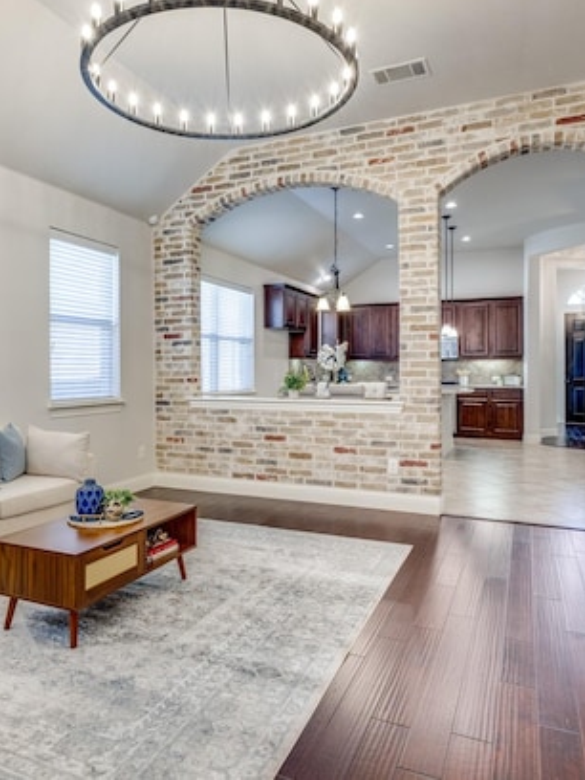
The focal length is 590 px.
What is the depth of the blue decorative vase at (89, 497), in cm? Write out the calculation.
Edge pixels: (88, 478), (88, 516)
Actual size ≈ 20.4 cm
Apparent size = 516 - 478 = 38 px
Depth = focal length × actual size / apparent size = 590 × 20.4 / 38 = 316.7 cm
